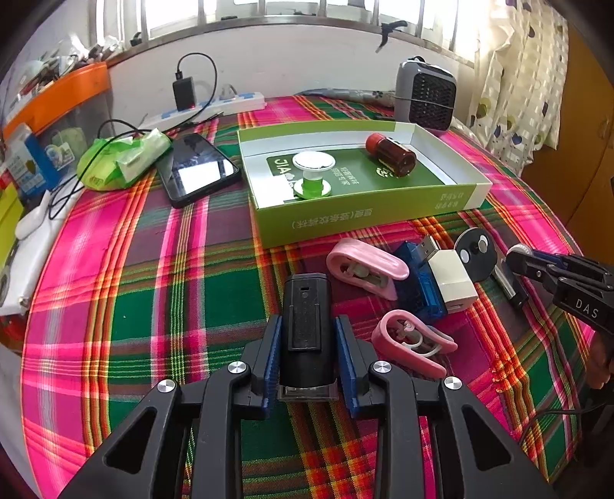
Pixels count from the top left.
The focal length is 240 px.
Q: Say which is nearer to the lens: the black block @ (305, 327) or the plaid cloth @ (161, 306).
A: black block
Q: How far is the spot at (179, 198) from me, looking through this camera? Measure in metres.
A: 0.187
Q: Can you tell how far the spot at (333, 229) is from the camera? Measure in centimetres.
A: 16.6
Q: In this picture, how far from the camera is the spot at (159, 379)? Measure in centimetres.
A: 10.3
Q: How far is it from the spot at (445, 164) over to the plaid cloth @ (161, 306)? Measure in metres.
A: 0.328
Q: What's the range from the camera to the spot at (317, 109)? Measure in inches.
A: 15.0
